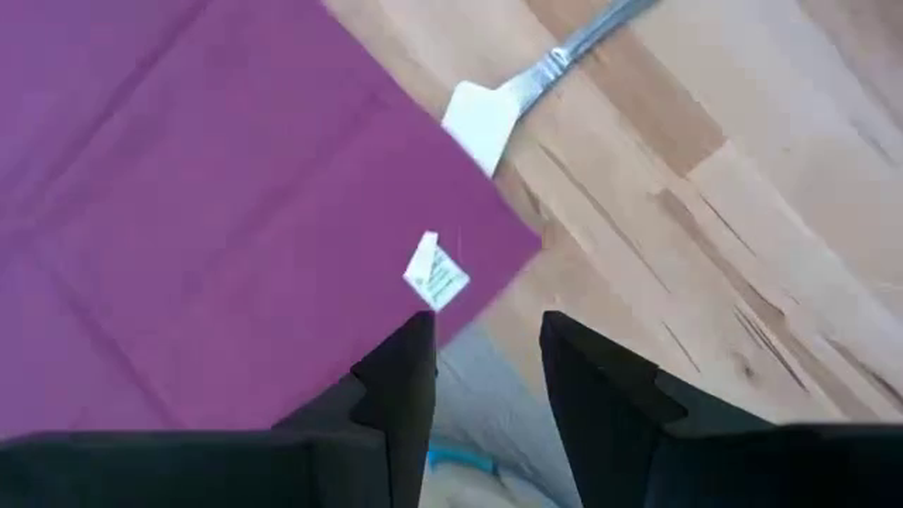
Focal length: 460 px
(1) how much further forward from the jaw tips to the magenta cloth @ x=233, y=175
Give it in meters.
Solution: 0.163 m ahead.
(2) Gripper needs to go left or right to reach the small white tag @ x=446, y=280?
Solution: Confirmed: left.
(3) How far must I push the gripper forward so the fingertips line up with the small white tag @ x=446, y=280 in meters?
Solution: Approx. 0.126 m.
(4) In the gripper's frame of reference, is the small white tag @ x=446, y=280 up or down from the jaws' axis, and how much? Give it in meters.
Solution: Shift 0.041 m down.
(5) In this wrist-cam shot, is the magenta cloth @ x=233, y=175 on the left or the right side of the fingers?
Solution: I'd say left.
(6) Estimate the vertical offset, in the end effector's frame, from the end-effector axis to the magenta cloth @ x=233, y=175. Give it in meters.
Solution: Nudge it 0.007 m up.
